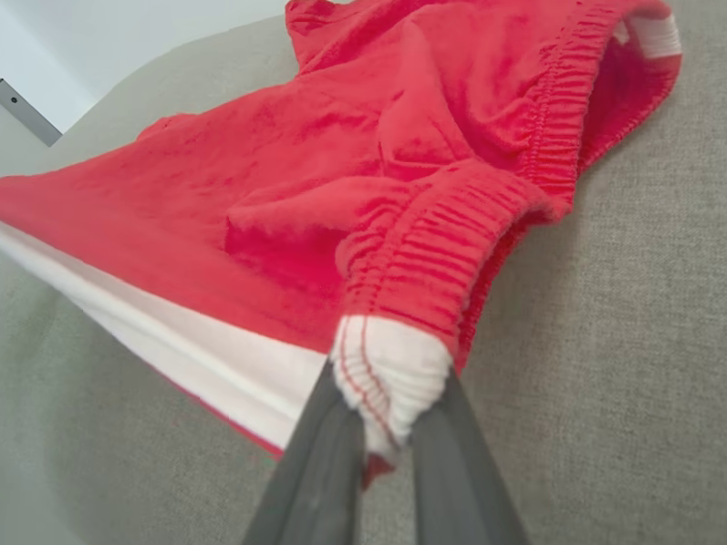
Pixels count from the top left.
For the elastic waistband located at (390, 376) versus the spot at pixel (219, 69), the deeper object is the spot at pixel (219, 69).
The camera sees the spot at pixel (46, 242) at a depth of 22 centimetres.
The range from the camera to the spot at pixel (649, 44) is 17 centimetres.
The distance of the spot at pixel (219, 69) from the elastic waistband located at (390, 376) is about 44 centimetres.
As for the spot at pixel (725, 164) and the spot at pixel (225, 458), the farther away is the spot at pixel (225, 458).
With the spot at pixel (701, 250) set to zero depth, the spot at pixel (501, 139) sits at 3 centimetres.
